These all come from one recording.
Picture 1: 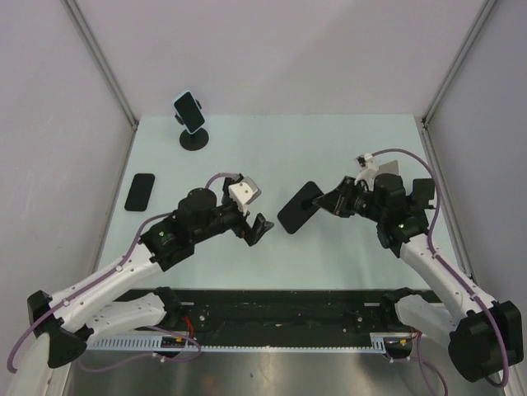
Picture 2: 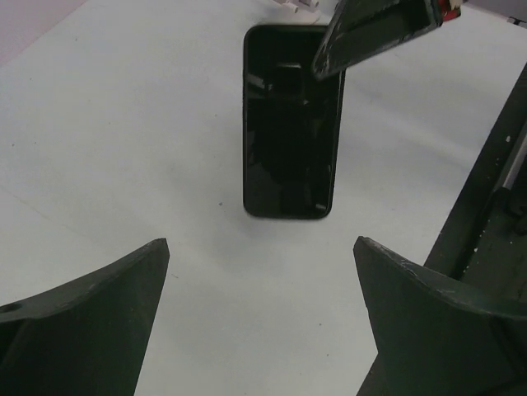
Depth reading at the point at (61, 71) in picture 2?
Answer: It's 51.9 cm away.
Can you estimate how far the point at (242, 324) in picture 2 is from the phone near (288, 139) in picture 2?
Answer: About 22.0 cm, straight-line.
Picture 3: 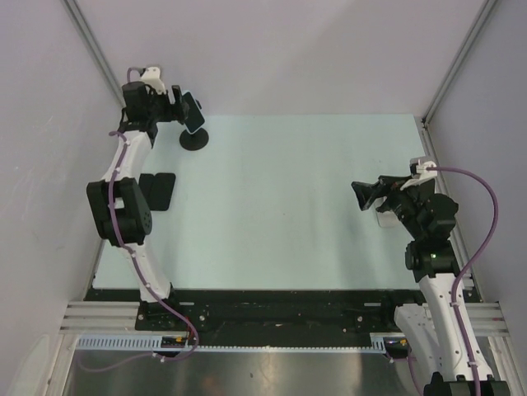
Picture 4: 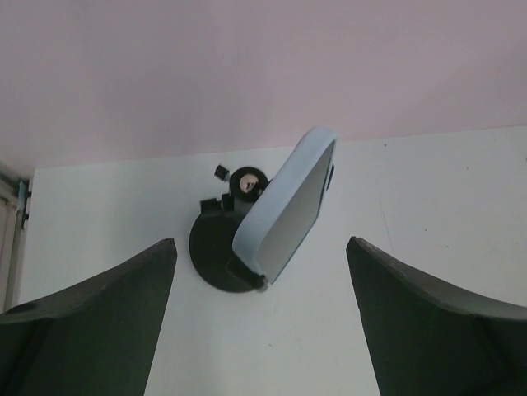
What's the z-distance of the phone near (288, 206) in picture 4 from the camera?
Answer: Roughly 14.9 cm.
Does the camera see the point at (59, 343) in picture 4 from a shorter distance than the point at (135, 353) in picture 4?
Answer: yep
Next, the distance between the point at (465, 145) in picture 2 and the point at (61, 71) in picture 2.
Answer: Somewhere around 63.0 cm.
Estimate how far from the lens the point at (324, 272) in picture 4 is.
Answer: It's about 37.9 cm away.
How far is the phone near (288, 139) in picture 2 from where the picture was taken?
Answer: Depth: 25.7 cm.
